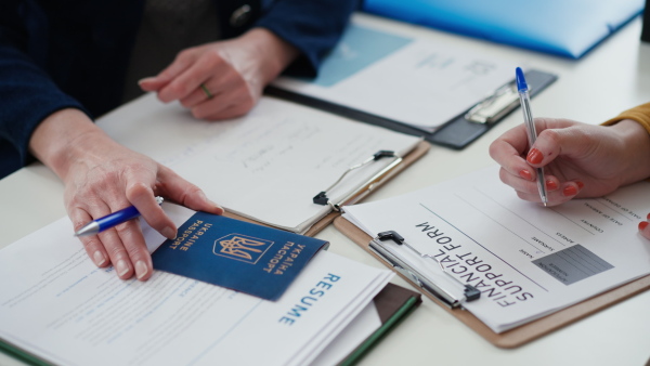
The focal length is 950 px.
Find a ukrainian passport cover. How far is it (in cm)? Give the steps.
Location: (236, 253)
Edge pixels: (158, 249), (325, 247)
Apparent span = sqrt((325 - 158)**2 + (249 - 247)**2) = 167 px
Actual span ~ 14.3 cm
Depth = focal length * actual span / apparent span = 950 * 14.3 / 167 = 81.3 cm
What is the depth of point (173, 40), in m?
1.356
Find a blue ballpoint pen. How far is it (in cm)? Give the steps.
Location: (530, 127)
Edge pixels: (518, 67), (545, 205)
Apparent span = sqrt((545 - 518)**2 + (205 - 67)**2) = 141 px
Actual span ~ 12.7 cm
Depth = focal length * actual span / apparent span = 950 * 12.7 / 141 = 85.6 cm
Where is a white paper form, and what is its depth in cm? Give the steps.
Location: (258, 155)
Edge pixels: (98, 122), (412, 148)
Apparent span = sqrt((412 - 98)**2 + (148 - 122)**2) = 315 px
Actual span ~ 32.9 cm
Depth = focal length * actual span / apparent span = 950 * 32.9 / 315 = 99.2 cm
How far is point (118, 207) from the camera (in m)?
0.854
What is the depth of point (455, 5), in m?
1.262
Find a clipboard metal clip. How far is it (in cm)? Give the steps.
Location: (419, 276)
Edge pixels: (373, 239), (473, 300)
Apparent span = sqrt((473 - 373)**2 + (300 - 239)**2) = 117 px
Actual span ~ 9.8 cm
Depth = focal length * actual span / apparent span = 950 * 9.8 / 117 = 79.6 cm
